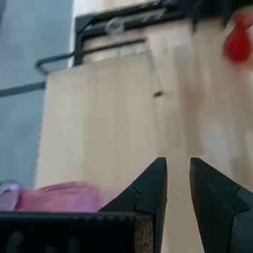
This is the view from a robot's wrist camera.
Lining up with the pink vase seen at x=46, y=196 — what's the left/right and up/down move for the gripper?
1. right: 12.9 cm and down: 9.3 cm
2. left: 12.9 cm and up: 9.3 cm
3. right: 12.9 cm and up: 9.3 cm
4. left: 12.9 cm and down: 9.3 cm
Answer: 4. left: 12.9 cm and down: 9.3 cm
how far is the pink vase seen at x=46, y=196 in front of gripper along the direction its pointing
1. 10.1 cm
2. 7.1 cm
Answer: 1. 10.1 cm
